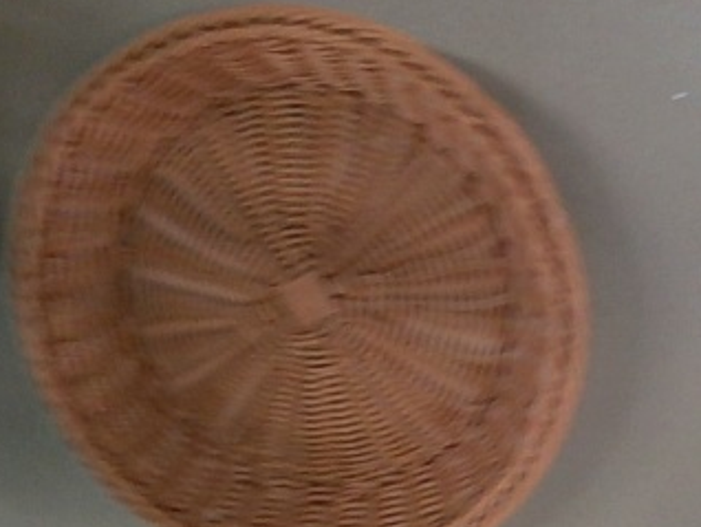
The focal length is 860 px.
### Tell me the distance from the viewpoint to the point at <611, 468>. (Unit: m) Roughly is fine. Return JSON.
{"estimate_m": 0.45}

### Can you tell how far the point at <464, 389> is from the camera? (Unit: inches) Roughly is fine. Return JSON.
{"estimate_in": 18}

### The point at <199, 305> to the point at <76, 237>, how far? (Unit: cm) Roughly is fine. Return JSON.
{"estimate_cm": 7}

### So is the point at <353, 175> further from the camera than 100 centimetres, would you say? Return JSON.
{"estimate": false}

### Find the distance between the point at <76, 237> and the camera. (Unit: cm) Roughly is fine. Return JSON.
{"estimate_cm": 47}

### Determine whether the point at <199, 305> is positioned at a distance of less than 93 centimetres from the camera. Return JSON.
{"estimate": true}

